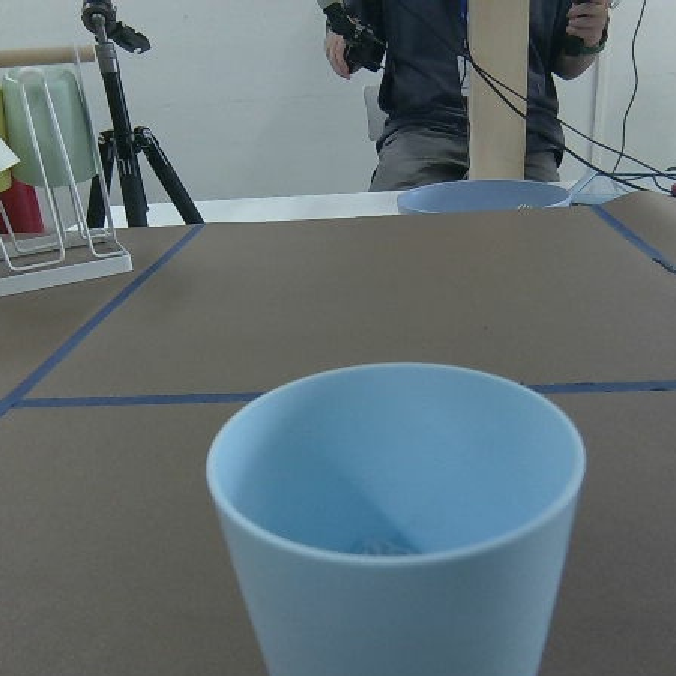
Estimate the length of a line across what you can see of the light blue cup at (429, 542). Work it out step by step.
True size ≈ 6.3 cm
Opposite edges: (227, 542), (567, 542)
Apparent size = 567 - 227 = 340 px
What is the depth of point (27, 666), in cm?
20.5
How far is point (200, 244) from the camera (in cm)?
65.6
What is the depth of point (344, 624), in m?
0.118
